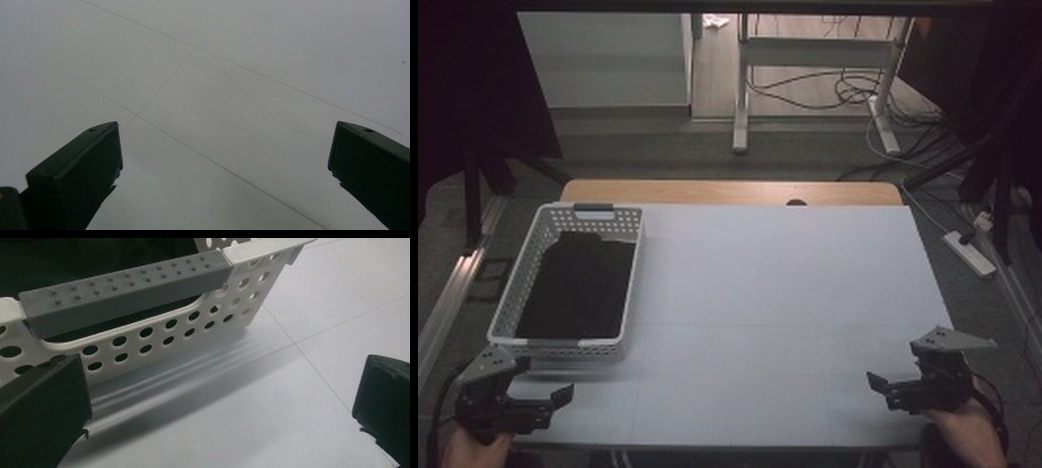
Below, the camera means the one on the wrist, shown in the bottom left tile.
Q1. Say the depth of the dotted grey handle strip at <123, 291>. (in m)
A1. 0.096

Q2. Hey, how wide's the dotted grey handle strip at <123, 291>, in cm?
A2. 1.5

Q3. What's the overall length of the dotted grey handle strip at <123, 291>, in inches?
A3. 3.1

